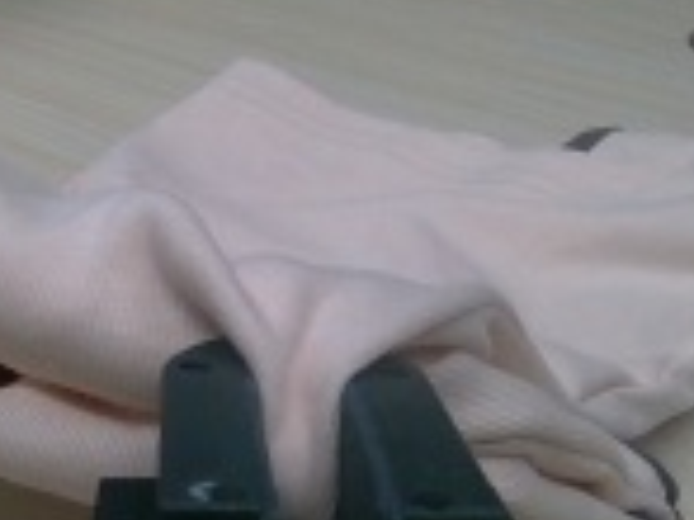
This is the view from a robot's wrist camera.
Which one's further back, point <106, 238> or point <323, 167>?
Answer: point <323, 167>
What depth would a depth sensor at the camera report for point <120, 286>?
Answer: about 94 mm
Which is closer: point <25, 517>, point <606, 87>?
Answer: point <25, 517>
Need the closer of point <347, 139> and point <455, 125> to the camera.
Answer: point <347, 139>
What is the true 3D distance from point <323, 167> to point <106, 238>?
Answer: about 200 mm
